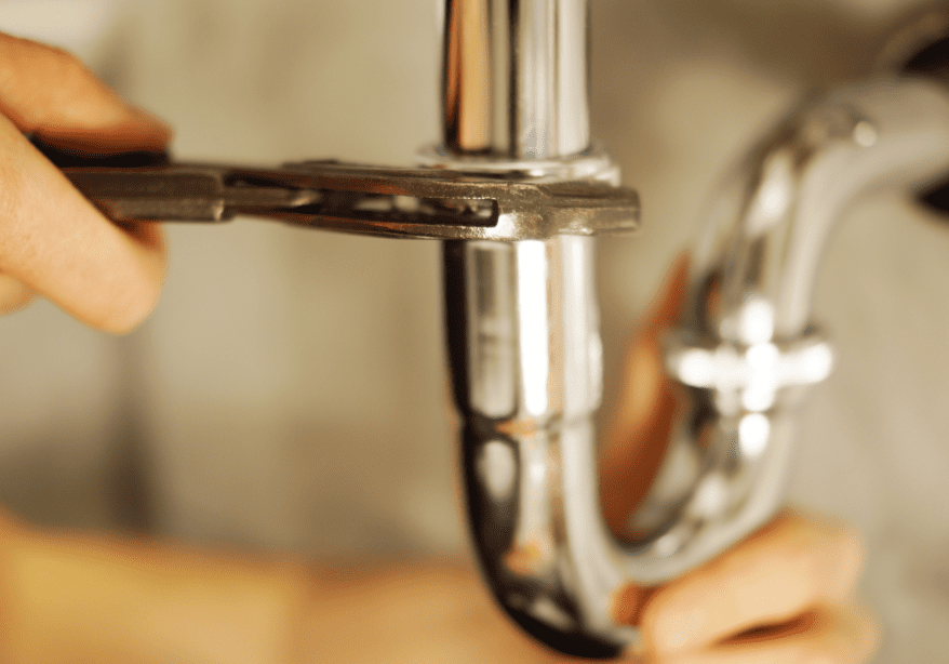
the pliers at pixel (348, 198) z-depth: 26.5 cm.
